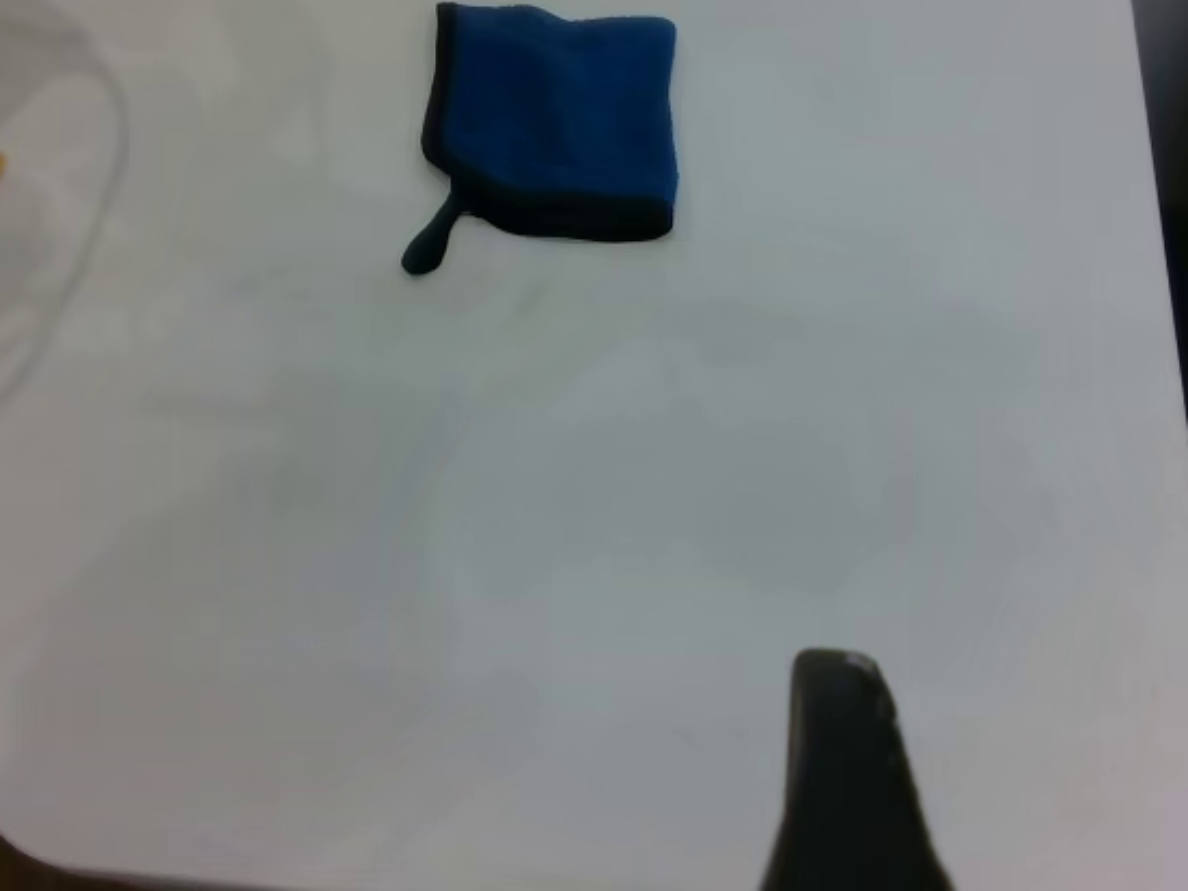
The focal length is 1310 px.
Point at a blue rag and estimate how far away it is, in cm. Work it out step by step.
Location: (548, 134)
Edges: (423, 138), (672, 151)
Span in the image = √((672 - 423)² + (151 - 138)²) = 249 px
True span ≈ 11.1 cm
Depth = focal length · true span / span in the image = 1310 · 11.1 / 249 = 58.4 cm
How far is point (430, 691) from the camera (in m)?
0.474
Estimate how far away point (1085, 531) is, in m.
0.502
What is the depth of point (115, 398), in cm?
53.0
